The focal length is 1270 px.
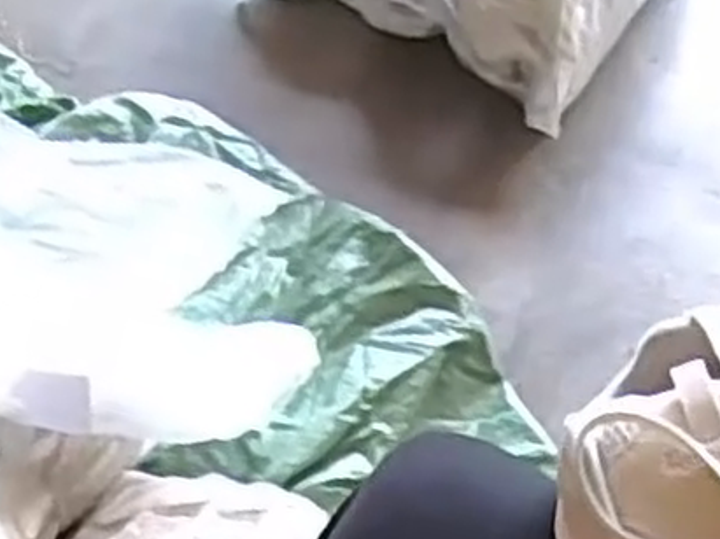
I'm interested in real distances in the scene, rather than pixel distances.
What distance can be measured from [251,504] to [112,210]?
0.21m

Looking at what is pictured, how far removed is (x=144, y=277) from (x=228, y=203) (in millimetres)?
77

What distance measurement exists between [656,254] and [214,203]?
0.39 m

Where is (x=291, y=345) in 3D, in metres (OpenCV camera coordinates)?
(-0.049, 0.056, 0.947)

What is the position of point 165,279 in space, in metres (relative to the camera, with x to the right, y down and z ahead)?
(-0.132, 0.006, 0.884)

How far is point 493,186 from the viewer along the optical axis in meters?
1.14

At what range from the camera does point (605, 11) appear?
110.9 centimetres

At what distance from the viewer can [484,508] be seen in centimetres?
41.3

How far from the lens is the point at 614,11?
43.80 inches

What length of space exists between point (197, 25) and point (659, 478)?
108.9 cm

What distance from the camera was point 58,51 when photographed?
54.75 inches

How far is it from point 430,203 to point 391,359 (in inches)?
8.39

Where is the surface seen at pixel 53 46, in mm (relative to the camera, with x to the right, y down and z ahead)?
(-330, -242, 1406)

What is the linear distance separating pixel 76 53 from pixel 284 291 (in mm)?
453

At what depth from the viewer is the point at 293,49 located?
1.32 metres

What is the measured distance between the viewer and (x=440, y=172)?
3.849 feet

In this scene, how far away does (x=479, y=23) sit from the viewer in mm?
1128

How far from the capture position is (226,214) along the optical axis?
0.90 metres
